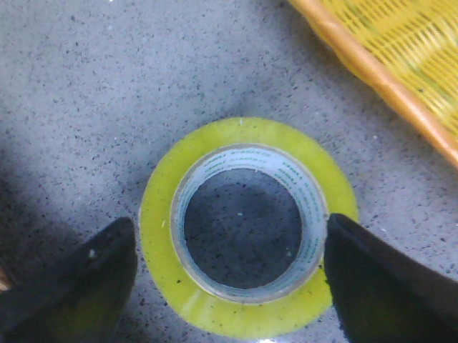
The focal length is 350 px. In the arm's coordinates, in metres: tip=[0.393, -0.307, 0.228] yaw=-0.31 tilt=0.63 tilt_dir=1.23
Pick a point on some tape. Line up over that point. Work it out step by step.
Tape: pixel (270, 310)
Where the gripper would land: (219, 255)
Error right in the image ≈ 0.023 m
Error up in the image ≈ -0.023 m
Image right, in the arm's axes = (cos(yaw), sin(yaw)) = (cos(-0.31), sin(-0.31)) = (0.952, -0.305)
Image up, in the arm's axes = (-sin(yaw), cos(yaw)) = (0.305, 0.952)
Move = error right * image right + error up * image up = 0.023 * (0.952, -0.305) + (-0.023) * (0.305, 0.952) = (0.015, -0.029) m
New position = tip + move = (0.393, -0.307) + (0.015, -0.029) = (0.408, -0.336) m
Distance to move = sqrt(0.015^2 + (-0.029)^2) = 0.033 m
Lined up before moving (within 0.02 m)? 0.033 >= 0.02, so no
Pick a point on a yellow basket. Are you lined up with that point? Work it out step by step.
Yellow basket: pixel (398, 44)
Where the gripper would land: (219, 255)
Error right in the image ≈ 0.098 m
Error up in the image ≈ 0.121 m
Image right, in the arm's axes = (cos(yaw), sin(yaw)) = (cos(-0.31), sin(-0.31)) = (0.952, -0.305)
Image up, in the arm's axes = (-sin(yaw), cos(yaw)) = (0.305, 0.952)
Move = error right * image right + error up * image up = 0.098 * (0.952, -0.305) + 0.121 * (0.305, 0.952) = (0.130, 0.085) m
New position = tip + move = (0.393, -0.307) + (0.130, 0.085) = (0.523, -0.222) m
Distance to move = sqrt(0.130^2 + 0.085^2) = 0.155 m
Lined up (within 0.02 m)? 0.155 >= 0.02, so no
